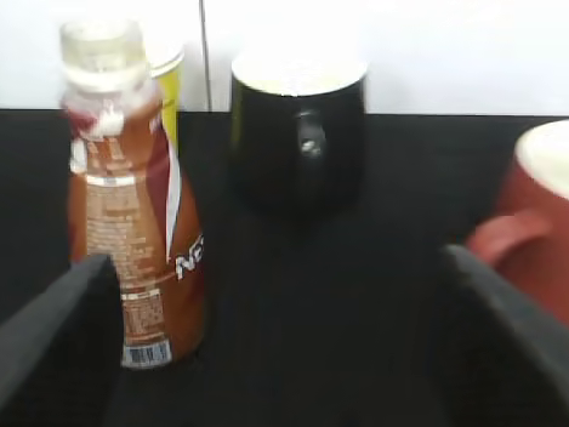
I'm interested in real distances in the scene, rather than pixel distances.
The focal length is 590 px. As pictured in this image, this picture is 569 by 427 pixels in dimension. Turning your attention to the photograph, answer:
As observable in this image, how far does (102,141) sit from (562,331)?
168 millimetres

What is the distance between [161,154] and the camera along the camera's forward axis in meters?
0.226

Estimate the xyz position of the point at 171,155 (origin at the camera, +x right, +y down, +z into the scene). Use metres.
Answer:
(-0.044, -0.023, 0.233)

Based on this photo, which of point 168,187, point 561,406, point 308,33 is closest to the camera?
point 561,406

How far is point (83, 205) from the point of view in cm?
22.5

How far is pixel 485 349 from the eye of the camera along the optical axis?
0.093m

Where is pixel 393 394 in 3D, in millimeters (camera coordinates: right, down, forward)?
(45, 75, 254)

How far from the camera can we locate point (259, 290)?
0.992 feet

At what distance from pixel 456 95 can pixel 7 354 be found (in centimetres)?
50.1

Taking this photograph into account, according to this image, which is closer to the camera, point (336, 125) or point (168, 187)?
point (168, 187)

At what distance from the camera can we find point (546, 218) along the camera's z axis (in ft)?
0.865

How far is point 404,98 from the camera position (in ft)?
1.743

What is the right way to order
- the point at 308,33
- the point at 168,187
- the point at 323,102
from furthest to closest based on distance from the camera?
the point at 308,33
the point at 323,102
the point at 168,187

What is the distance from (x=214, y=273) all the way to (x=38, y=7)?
32.4 cm

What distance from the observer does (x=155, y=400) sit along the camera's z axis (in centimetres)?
25.3

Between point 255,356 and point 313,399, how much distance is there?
33 millimetres

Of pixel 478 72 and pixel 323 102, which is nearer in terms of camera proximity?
pixel 323 102

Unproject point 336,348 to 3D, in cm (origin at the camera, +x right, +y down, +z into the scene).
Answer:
(2.3, 6.1, 27.3)

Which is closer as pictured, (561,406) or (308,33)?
(561,406)

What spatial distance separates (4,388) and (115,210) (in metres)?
0.152

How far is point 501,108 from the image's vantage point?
1.740 ft

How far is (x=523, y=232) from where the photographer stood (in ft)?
0.856

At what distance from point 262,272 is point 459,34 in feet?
0.989
